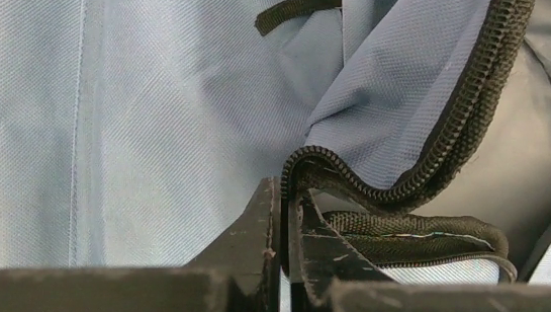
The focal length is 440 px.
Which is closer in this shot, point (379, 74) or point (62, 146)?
point (379, 74)

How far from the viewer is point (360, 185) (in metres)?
0.126

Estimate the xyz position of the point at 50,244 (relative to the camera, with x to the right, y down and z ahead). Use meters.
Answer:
(-0.102, 0.040, 0.200)

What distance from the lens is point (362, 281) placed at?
0.239ft

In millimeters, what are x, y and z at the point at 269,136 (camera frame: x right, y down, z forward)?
(-3, -11, 235)

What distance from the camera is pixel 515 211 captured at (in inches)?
12.25

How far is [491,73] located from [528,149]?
251 mm

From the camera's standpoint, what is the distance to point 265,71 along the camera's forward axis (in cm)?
23.8

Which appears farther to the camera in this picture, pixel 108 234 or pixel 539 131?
pixel 539 131

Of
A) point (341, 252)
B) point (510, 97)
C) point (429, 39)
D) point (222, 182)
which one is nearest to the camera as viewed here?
point (341, 252)

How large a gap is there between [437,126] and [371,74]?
0.165 ft

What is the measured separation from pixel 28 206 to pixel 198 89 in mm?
94

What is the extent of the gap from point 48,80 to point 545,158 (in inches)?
13.01

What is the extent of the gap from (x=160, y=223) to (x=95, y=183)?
3.6 centimetres

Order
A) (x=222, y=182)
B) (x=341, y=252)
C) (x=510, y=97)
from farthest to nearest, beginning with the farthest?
(x=510, y=97) → (x=222, y=182) → (x=341, y=252)

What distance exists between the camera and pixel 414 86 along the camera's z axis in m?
0.142

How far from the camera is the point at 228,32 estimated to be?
231mm

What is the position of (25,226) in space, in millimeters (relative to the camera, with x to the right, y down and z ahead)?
(-108, 30, 192)

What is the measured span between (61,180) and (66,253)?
0.034m

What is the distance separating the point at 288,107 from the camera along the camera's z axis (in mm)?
238

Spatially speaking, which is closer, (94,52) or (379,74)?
(379,74)

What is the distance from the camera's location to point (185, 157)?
0.733 ft

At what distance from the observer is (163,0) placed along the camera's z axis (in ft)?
0.708
